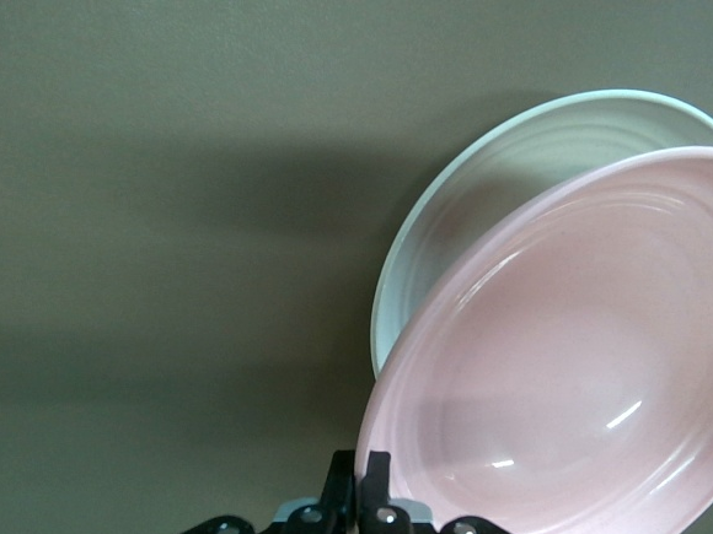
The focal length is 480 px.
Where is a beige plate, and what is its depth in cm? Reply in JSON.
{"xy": [509, 183], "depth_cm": 20.5}
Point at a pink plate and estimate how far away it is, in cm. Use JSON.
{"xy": [607, 368], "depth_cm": 17.6}
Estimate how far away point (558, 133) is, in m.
0.200
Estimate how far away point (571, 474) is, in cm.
19.0
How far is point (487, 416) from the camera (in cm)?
17.7
